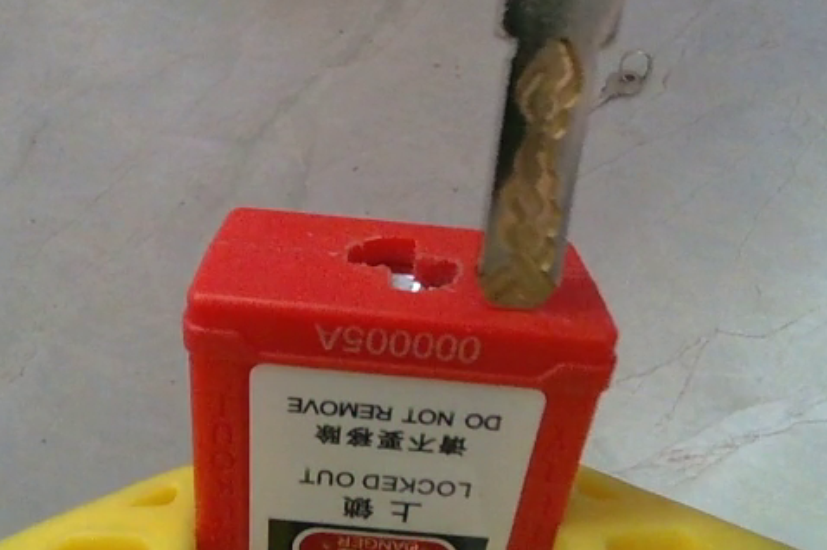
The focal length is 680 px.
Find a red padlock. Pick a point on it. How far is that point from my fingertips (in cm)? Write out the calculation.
Where the fingertips would meet: pixel (369, 504), depth ≈ 9.3 cm
Red padlock: pixel (391, 426), depth ≈ 6.2 cm
Ahead = object depth − fingertip depth = 6.2 − 9.3 = -3.1 cm
Right of the fingertips ≈ 0.2 cm
Down from the fingertips ≈ -1.9 cm
Straight-line distance = √(ahead² + right² + down²) = √((-3.1)² + 0.2² + (-1.9)²) = 3.6 cm
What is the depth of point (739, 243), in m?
0.254
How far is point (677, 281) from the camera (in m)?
0.249
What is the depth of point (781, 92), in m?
0.291
